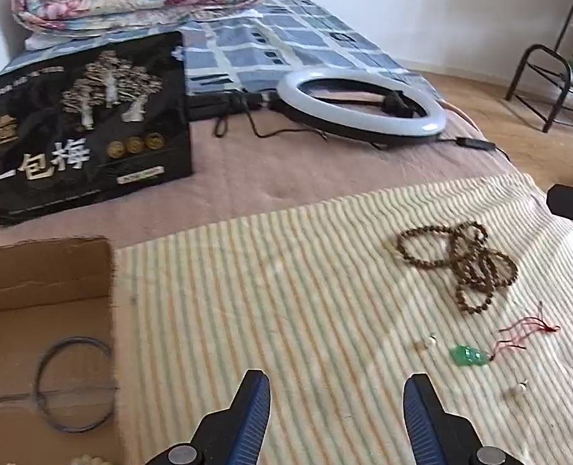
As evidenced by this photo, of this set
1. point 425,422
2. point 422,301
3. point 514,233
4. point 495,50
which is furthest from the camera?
point 495,50

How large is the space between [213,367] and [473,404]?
0.188m

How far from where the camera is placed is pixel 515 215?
1.309 ft

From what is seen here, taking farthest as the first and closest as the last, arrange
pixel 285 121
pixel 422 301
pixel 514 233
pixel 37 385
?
pixel 285 121 → pixel 514 233 → pixel 422 301 → pixel 37 385

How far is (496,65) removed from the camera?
1782mm

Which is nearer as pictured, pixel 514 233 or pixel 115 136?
pixel 115 136

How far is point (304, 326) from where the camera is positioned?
0.274 metres

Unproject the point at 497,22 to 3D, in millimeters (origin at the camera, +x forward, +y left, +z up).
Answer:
(1584, -1048, 1162)

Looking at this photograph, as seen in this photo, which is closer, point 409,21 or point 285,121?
point 285,121

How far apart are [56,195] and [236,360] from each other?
253mm

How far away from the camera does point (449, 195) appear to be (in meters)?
0.412

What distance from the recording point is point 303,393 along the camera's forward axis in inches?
9.32

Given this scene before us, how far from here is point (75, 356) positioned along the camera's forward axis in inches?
9.19

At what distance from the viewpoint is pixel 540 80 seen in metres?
1.794

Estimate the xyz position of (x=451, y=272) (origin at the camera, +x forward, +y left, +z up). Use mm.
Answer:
(327, -150, -34)

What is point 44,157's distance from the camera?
0.319 m

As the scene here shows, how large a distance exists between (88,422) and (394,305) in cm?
24.2

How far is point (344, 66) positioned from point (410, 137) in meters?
0.367

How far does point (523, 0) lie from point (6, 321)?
232.6cm

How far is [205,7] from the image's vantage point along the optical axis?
3.072 ft

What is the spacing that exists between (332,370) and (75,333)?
191mm

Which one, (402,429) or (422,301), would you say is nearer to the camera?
(402,429)

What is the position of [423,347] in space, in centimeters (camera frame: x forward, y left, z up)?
(26.9, -10.3, -8.6)
